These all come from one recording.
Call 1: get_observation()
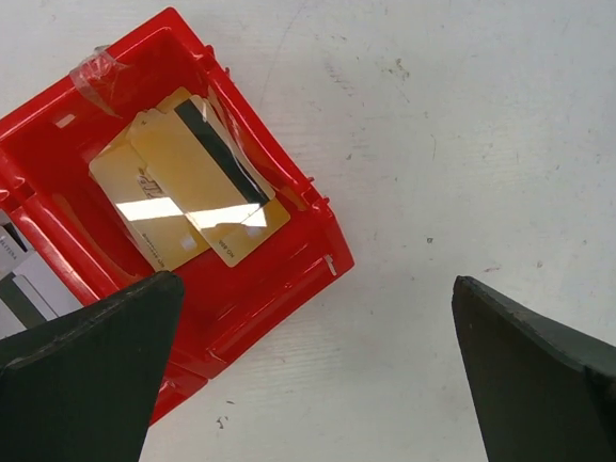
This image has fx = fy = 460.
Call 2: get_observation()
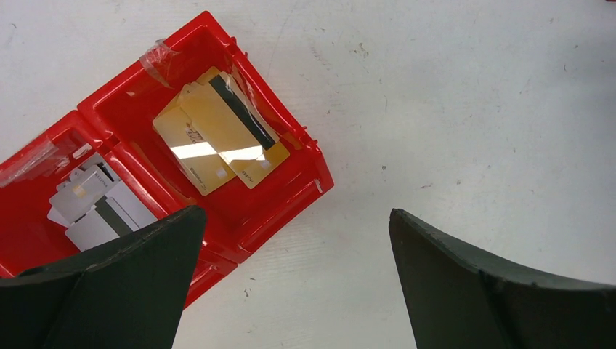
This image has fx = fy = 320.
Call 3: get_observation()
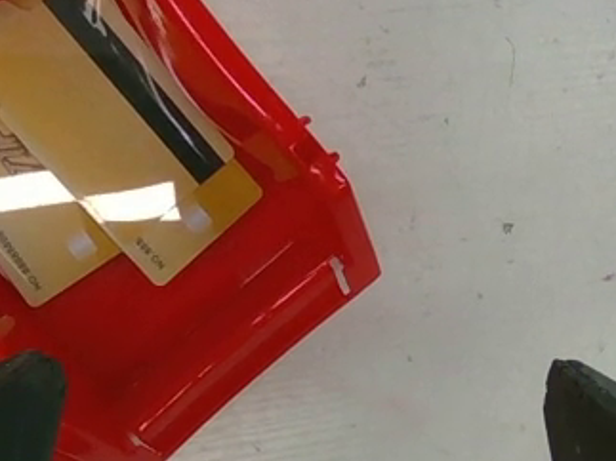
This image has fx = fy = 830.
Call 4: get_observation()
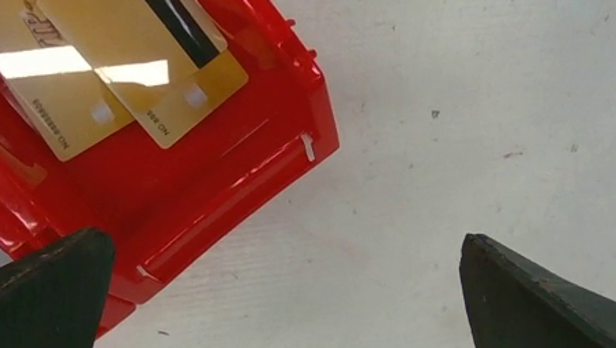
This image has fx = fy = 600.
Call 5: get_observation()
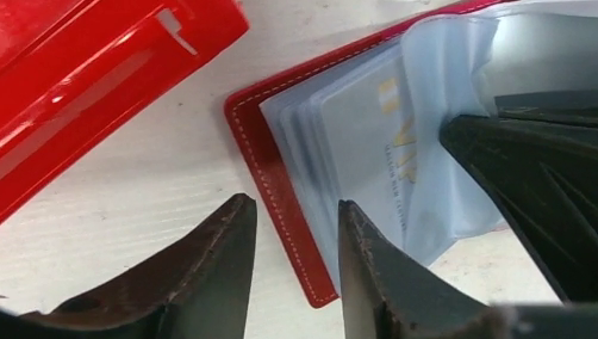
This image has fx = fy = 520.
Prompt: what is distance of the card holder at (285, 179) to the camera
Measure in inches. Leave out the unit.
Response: 7.5

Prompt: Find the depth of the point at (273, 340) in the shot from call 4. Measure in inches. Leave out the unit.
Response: 12.9

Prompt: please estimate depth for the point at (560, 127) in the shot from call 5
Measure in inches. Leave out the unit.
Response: 6.3

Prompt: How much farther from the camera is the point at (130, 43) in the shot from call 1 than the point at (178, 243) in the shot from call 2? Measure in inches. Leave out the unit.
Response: 4.6

